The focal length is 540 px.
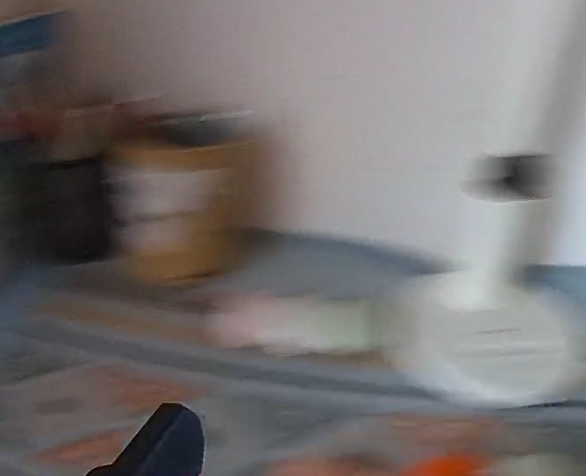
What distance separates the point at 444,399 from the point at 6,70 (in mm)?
413

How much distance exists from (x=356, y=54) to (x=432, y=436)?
11.48 inches

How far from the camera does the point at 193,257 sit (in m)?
0.426

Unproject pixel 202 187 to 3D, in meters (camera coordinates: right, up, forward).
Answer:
(-0.068, 0.037, 0.398)

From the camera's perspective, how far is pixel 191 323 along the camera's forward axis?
39.5cm

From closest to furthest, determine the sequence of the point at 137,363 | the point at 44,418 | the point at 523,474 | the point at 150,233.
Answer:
the point at 523,474 → the point at 44,418 → the point at 137,363 → the point at 150,233

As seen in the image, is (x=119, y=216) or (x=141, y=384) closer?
(x=141, y=384)

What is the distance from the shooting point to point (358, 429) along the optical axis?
315 millimetres

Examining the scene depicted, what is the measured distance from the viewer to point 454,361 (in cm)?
35.3

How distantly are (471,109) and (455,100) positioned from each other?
0.60 inches

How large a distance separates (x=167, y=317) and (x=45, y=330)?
9.8 centimetres

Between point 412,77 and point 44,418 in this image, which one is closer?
point 44,418

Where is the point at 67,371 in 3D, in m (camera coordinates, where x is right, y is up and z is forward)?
(-0.158, -0.087, 0.340)

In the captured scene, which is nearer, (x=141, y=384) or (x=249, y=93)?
(x=141, y=384)

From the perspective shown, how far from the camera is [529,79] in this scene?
1.087ft

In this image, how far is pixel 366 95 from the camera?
42.8 cm

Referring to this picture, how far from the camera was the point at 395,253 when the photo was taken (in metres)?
0.490

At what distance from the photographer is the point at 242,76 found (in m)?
0.439

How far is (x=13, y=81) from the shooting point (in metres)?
0.392

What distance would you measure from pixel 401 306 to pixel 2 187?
1.142 ft

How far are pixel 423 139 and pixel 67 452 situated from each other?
13.97 inches

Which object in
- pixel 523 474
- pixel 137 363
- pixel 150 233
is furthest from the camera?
pixel 150 233

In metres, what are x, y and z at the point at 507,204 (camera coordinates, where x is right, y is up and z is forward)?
(0.152, 0.025, 0.365)
